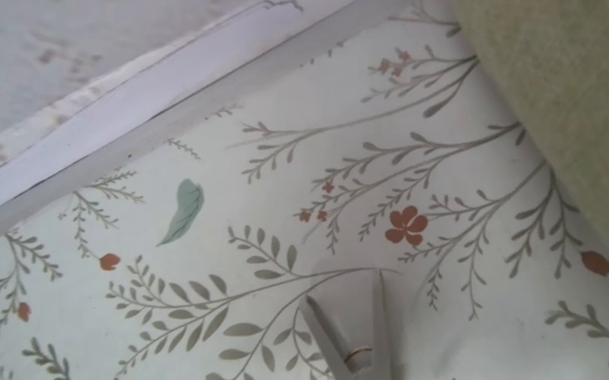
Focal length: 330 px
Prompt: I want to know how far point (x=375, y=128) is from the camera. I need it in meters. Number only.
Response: 0.132

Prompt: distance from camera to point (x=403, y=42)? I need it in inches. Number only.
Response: 5.3

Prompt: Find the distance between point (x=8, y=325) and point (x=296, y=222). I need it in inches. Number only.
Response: 5.3

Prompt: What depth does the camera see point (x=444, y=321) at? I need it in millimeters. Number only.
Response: 109

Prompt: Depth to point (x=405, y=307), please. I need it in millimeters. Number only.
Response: 114

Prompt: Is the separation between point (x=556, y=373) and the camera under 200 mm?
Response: Yes.

